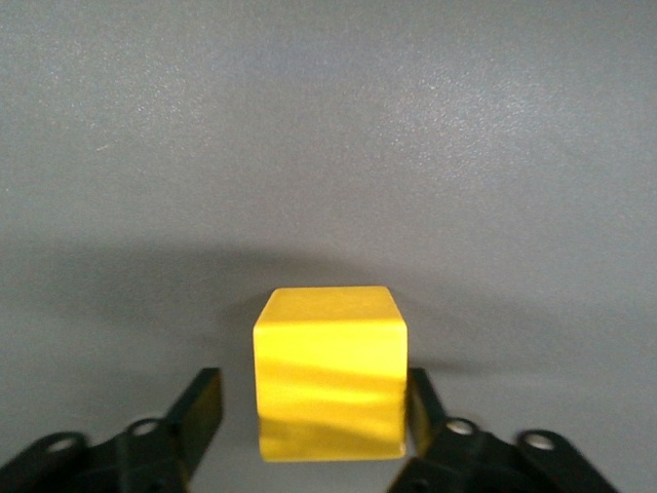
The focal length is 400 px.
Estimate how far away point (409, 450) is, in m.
0.183
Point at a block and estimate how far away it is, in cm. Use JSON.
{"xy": [330, 344], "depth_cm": 12.5}
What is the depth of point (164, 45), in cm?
16.3
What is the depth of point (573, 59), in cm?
16.5
